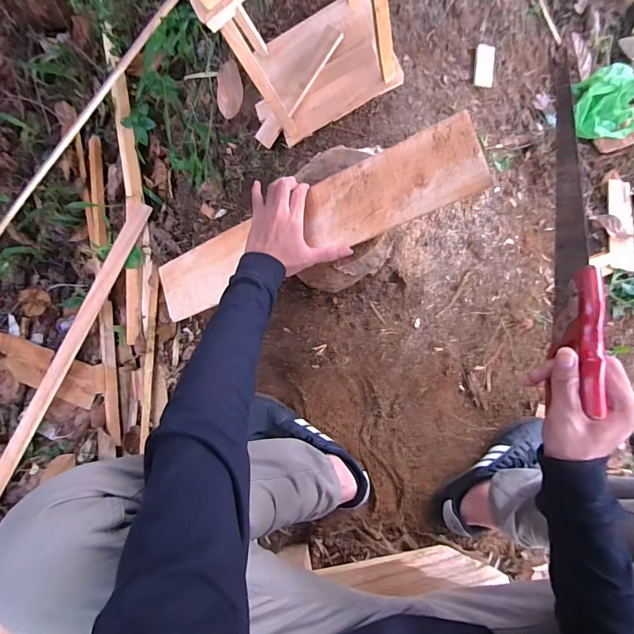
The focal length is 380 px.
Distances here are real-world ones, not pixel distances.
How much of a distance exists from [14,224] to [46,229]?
3.82 inches

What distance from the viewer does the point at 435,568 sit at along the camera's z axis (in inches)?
22.82

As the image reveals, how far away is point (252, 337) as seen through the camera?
447 mm

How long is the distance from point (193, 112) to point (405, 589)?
0.99 m

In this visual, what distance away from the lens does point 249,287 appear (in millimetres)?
486

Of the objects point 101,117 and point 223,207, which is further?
point 101,117

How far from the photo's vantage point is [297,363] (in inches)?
28.61

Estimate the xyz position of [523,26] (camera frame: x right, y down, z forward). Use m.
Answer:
(0.427, -0.601, 0.794)

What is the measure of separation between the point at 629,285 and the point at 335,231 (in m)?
0.64

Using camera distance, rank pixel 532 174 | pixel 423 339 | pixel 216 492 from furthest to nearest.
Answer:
pixel 532 174
pixel 423 339
pixel 216 492

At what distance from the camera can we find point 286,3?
2.508 ft

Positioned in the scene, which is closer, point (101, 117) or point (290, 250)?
point (290, 250)

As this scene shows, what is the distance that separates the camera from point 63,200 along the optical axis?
42.91 inches

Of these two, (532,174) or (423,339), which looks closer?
(423,339)

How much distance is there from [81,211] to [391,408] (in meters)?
1.00

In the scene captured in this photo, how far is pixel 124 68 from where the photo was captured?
908 mm

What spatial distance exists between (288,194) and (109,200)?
71.1cm

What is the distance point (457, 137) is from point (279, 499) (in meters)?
0.51

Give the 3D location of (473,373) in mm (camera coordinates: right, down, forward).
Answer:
(296, 106, 724)

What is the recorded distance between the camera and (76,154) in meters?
1.10

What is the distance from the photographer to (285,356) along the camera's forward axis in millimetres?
734

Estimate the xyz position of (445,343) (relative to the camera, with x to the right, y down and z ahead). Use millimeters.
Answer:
(239, 50, 713)

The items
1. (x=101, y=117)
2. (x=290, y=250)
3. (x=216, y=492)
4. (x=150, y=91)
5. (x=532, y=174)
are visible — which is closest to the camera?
(x=216, y=492)
